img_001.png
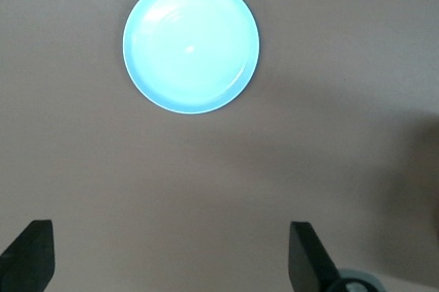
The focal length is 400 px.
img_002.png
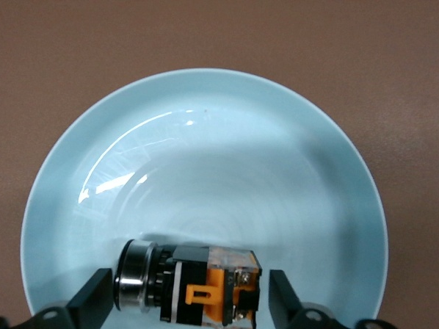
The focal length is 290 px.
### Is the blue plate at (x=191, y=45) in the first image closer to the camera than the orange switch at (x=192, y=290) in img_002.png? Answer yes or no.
No.

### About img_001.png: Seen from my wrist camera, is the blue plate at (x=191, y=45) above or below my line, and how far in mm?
93 mm up.

